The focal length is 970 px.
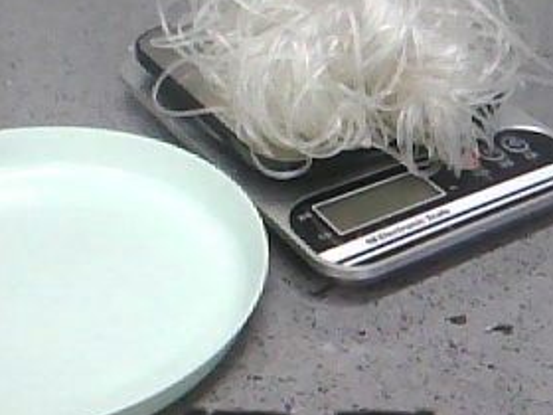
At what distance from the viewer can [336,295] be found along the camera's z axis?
0.377 metres

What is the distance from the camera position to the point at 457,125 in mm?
393

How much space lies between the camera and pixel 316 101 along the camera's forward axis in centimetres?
37.7

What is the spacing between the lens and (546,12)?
610mm

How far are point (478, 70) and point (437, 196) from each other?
0.053 metres

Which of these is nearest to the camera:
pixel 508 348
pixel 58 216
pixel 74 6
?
pixel 508 348

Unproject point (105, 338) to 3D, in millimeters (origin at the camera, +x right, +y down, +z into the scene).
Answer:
(-62, 48, 352)

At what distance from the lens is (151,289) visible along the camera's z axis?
37.3cm

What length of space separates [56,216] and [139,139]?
0.050m

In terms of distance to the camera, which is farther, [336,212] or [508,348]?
[336,212]

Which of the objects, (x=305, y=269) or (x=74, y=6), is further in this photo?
(x=74, y=6)

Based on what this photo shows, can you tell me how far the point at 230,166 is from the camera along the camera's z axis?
0.417 m

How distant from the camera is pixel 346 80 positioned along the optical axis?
0.378 m

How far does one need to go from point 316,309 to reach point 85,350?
0.088m

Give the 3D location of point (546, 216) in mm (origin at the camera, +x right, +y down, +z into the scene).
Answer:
(120, 4, 426)

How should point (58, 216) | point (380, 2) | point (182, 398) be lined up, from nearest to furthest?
point (182, 398)
point (380, 2)
point (58, 216)

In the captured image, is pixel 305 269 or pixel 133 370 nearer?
pixel 133 370

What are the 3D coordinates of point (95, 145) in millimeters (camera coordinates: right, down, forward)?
(-80, -27, 434)

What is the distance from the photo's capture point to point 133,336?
0.352 m

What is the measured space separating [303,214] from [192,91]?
0.291ft

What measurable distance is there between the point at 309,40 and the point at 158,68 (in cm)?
10.1

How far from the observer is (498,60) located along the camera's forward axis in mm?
394

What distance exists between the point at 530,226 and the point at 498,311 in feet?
0.204
